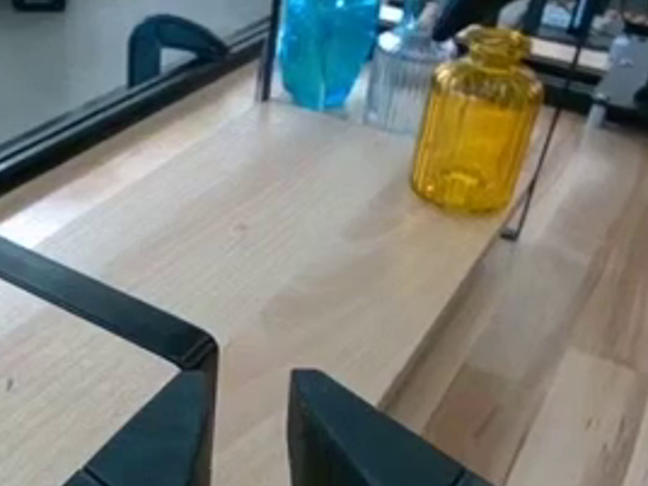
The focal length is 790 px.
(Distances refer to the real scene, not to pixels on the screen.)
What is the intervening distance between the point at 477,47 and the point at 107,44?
3088 mm

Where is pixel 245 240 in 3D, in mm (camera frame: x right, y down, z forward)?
(-44, -1, 430)

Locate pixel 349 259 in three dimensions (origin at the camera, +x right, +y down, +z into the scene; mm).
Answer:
(11, 9, 426)

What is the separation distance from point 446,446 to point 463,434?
1.3cm

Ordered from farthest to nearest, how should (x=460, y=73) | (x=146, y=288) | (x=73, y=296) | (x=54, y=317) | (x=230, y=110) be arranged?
1. (x=230, y=110)
2. (x=460, y=73)
3. (x=146, y=288)
4. (x=54, y=317)
5. (x=73, y=296)

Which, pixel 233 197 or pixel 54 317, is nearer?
pixel 54 317

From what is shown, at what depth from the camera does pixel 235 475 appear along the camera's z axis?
0.291 m

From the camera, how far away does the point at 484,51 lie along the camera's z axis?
0.459 meters

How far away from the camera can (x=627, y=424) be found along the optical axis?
1.364 feet

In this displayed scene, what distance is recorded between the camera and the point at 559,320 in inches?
18.99

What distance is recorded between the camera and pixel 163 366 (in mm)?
334

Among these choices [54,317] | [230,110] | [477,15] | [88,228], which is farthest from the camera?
[230,110]

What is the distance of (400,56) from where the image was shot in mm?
608

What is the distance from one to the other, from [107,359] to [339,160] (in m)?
0.238

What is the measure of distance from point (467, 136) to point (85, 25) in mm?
3334

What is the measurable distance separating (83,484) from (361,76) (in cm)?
73.0

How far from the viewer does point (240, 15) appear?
12.302 feet

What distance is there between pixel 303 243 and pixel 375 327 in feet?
0.250

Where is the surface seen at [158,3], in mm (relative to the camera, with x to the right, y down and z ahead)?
(-812, -1167, 3770)

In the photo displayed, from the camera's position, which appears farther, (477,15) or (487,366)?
(477,15)

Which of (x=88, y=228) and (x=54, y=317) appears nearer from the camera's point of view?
(x=54, y=317)

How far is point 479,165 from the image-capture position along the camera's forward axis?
475 millimetres

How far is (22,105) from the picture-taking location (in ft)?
8.787
